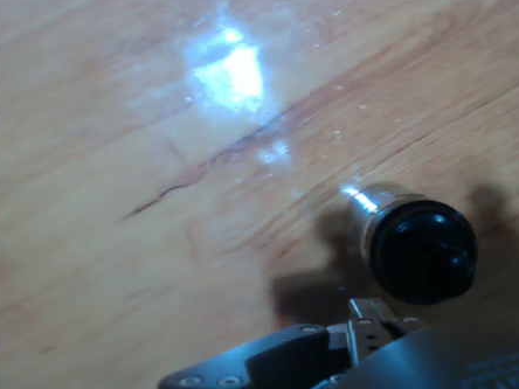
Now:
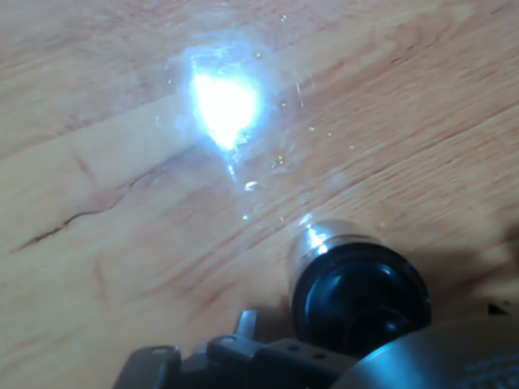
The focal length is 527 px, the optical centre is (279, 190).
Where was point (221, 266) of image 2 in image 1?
[291, 225]
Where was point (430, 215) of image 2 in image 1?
[464, 174]
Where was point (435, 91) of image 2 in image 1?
[466, 69]
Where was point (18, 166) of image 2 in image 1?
[119, 151]
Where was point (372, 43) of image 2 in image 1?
[412, 30]
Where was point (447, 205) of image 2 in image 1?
[478, 164]
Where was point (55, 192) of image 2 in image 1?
[151, 170]
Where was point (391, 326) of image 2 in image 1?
[455, 261]
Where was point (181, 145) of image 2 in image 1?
[253, 126]
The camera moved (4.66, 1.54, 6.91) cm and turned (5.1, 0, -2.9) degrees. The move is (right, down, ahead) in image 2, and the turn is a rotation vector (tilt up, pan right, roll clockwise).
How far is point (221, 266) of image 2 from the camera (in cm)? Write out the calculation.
In image 1: (291, 225)
Lens distortion: small
With the camera's turn undone = (291, 225) rotated by (-5.1, 0, 2.9) degrees = (288, 273)
Disparity in x = 288 - 221 = 67 px
Pixels from centre = 288 - 279 = 9 px
Depth = (focal length * move right - pixels from centre * move ahead) / disparity = (527 * 4.66 - 9 * 6.91) / 67 = (2455.82 - 62.19) / 67 = 2393.63 / 67 = 35.7 cm
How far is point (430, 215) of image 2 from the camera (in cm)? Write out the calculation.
In image 1: (464, 174)
Lens distortion: small
With the camera's turn undone = (464, 174) rotated by (-5.1, 0, 2.9) degrees = (464, 230)
Disparity in x = 464 - 430 = 34 px
Pixels from centre = 464 - 279 = 185 px
Depth = (focal length * move right - pixels from centre * move ahead) / disparity = (527 * 4.66 - 185 * 6.91) / 34 = (2455.82 - 1278.35) / 34 = 1177.47 / 34 = 34.6 cm
